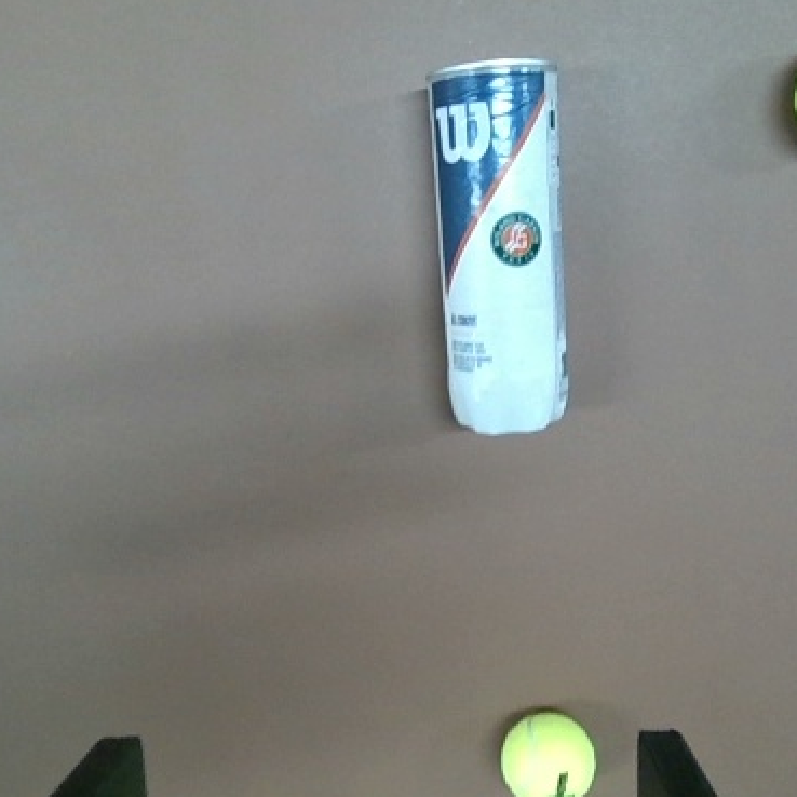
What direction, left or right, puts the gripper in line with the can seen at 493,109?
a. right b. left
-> a
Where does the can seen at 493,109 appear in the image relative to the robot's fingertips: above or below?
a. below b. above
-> b
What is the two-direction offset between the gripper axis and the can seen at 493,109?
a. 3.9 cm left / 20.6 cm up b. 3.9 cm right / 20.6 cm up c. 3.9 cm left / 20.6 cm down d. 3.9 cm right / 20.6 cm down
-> b
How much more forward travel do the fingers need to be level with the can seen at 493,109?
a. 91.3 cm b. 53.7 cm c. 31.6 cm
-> c
